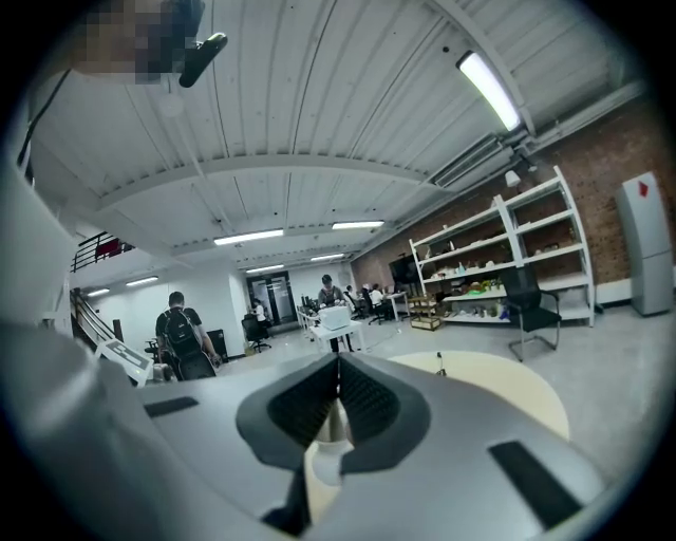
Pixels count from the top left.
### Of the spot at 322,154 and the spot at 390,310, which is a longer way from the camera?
The spot at 390,310

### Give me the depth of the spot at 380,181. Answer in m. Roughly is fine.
2.5 m

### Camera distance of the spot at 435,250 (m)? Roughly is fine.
3.4 m

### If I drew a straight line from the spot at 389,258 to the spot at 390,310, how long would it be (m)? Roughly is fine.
1.7 m

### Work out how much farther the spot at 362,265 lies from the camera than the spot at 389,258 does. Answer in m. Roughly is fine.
1.5 m

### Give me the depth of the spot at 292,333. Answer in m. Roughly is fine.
5.5 m

